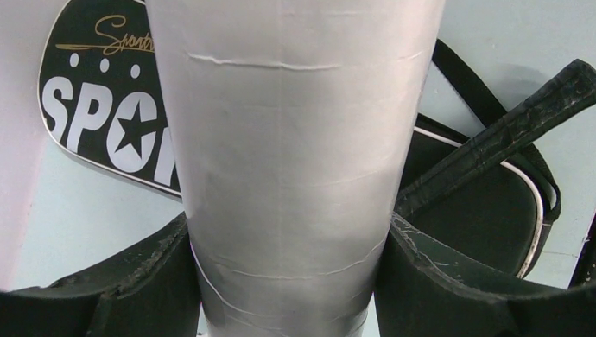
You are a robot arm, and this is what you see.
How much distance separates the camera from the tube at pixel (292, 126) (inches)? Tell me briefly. Along the camera's viewing axis, the tube at pixel (292, 126) is 2.8 in out.
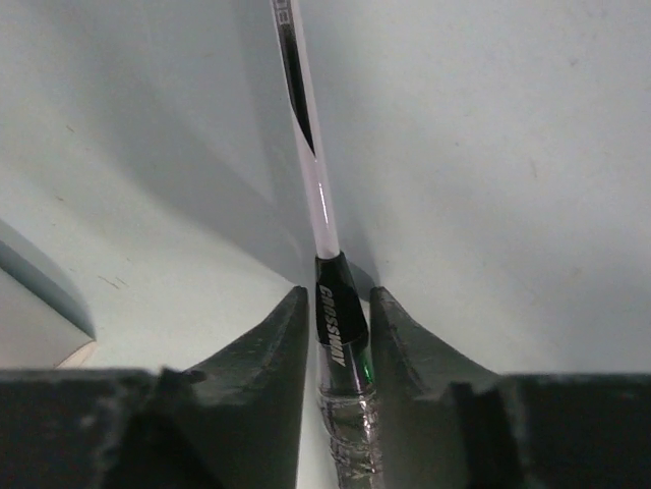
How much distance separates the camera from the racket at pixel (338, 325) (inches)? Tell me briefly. Along the camera's viewing axis, the racket at pixel (338, 325) is 5.4 in out.
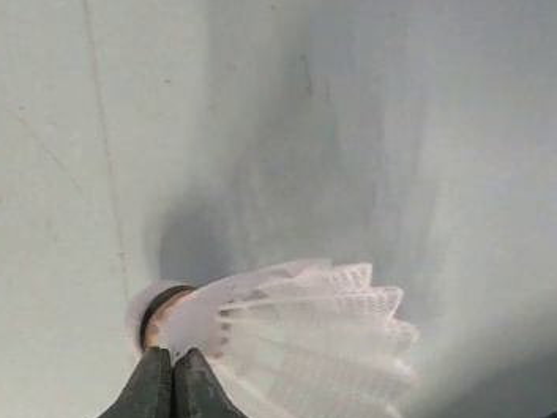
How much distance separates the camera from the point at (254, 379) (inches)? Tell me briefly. Along the camera's viewing axis, the point at (254, 379) is 6.4 in out.
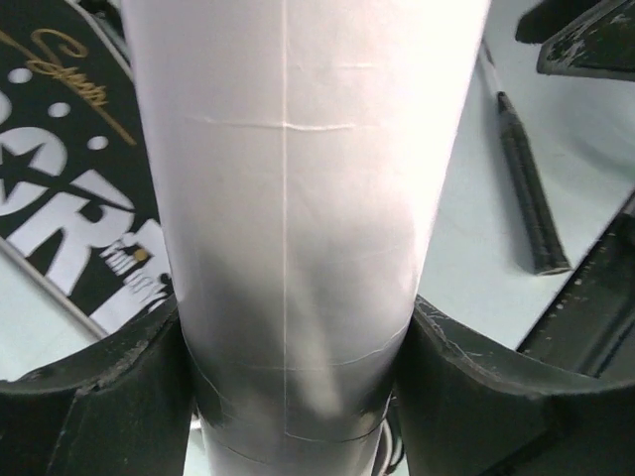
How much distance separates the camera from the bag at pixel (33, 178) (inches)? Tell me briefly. Along the camera's viewing axis, the bag at pixel (33, 178) is 16.2 in out.
